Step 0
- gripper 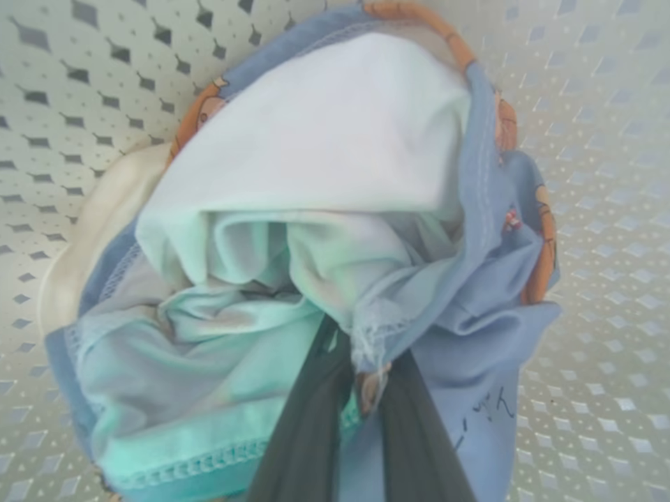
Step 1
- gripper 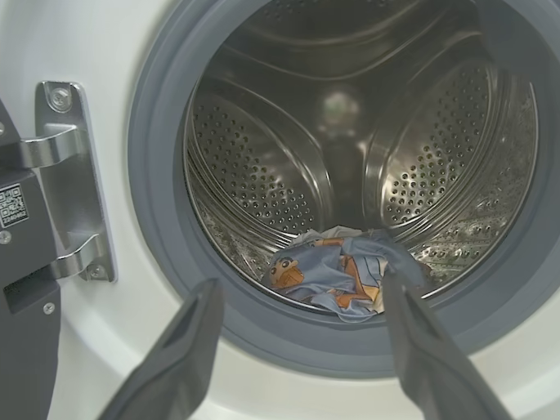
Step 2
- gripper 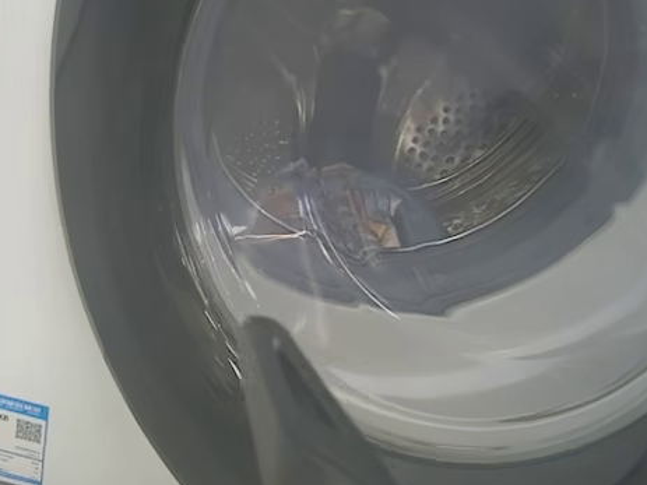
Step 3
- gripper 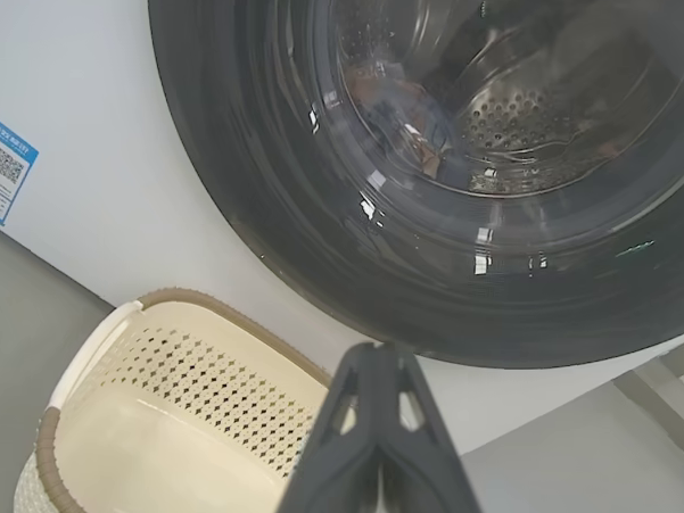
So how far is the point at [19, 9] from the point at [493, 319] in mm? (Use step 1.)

359 millimetres

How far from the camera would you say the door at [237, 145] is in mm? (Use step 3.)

400 millimetres

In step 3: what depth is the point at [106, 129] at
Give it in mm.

458 millimetres

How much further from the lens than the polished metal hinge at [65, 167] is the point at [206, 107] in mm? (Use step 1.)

264 millimetres

